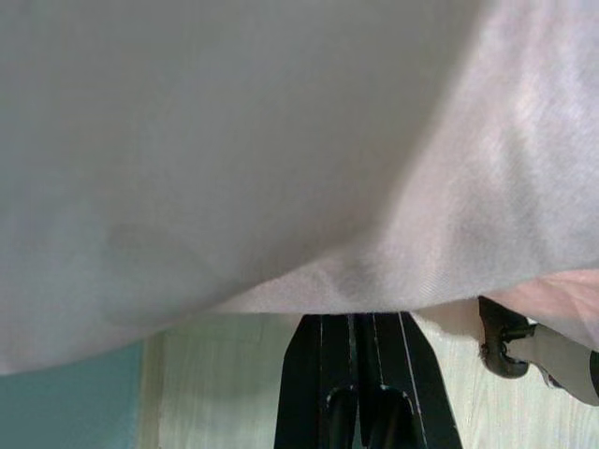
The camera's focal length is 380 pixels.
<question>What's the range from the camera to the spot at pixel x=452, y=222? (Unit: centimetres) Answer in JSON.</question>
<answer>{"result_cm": 6.5}</answer>
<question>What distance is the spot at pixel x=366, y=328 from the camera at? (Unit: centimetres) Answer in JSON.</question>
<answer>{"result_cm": 7.9}</answer>
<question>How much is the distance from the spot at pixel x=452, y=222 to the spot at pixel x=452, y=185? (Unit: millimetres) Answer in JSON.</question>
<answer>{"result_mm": 6}</answer>
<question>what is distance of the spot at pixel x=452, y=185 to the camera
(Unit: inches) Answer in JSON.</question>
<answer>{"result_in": 2.5}</answer>
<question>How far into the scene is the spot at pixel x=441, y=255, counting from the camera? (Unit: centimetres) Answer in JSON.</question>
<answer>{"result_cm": 6.5}</answer>
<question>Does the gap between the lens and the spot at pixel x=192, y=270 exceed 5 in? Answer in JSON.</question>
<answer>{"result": false}</answer>
